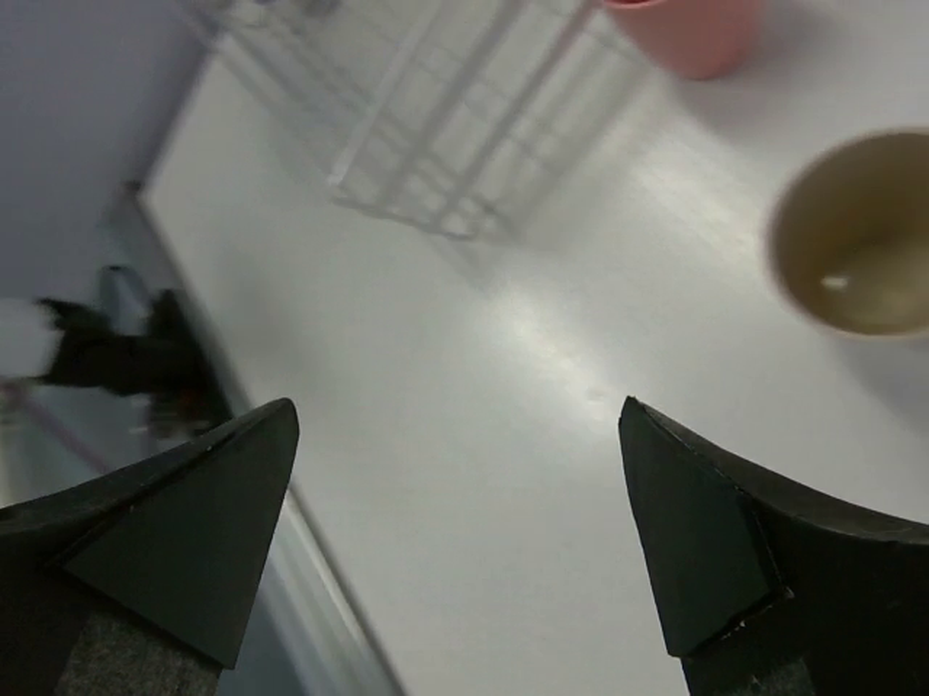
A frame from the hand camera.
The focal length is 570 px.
Q: What about the tan cup located at [849, 231], within 100 mm of the jaw tips?
A: No
Q: tcp to the dish rack located at [440, 112] along the approach axis, how far
Give it in millimeters. Roughly is fine. Tell me briefly.
A: Looks like 358 mm.
Q: What distance along the pointing axis separates the jaws from the coral-red plastic cup located at [698, 39]? Give it in millimeters. Roughly is fine. Answer in a sentence.
A: I'd say 225 mm.
Q: So is the coral-red plastic cup located at [698, 39] left of the fingers, or right of them? Answer in a sentence.
A: The answer is right.
